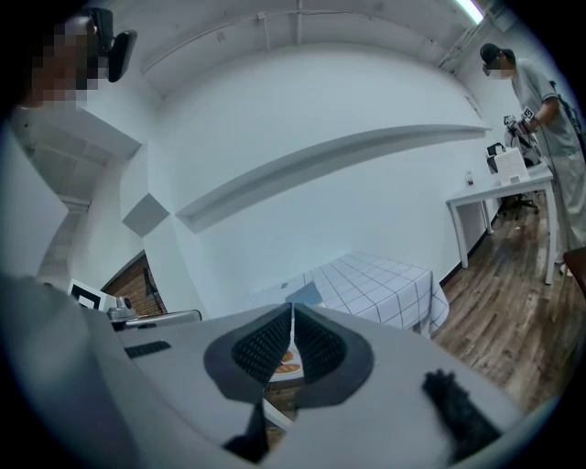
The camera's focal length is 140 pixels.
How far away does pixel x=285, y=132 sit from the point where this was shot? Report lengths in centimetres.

About 75.1 centimetres

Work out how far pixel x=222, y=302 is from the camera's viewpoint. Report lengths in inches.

About 35.0 inches

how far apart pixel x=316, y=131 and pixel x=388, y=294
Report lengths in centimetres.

About 93.1 centimetres

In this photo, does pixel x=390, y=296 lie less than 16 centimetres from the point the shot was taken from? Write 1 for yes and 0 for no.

0

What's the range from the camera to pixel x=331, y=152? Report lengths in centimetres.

About 89.8 centimetres

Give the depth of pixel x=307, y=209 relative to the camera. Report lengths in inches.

About 35.6 inches

